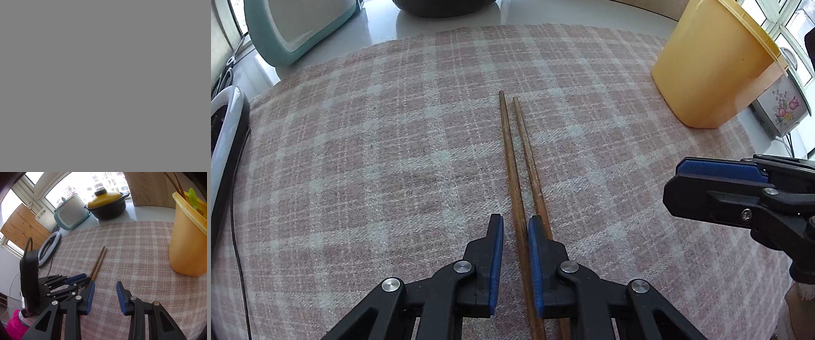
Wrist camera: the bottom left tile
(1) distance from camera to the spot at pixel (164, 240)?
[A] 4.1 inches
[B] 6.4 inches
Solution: [B]
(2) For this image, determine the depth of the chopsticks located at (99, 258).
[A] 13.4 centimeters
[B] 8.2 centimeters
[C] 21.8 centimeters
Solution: [C]
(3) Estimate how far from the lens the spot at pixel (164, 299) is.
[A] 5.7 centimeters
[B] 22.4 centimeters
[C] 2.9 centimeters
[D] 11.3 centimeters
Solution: [D]
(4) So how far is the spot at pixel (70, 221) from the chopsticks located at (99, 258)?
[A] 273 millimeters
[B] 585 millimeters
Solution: [A]
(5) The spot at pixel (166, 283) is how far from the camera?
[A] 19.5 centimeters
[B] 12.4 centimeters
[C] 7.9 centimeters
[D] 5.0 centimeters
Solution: [B]
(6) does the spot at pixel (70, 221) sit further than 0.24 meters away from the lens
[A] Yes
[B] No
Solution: [A]
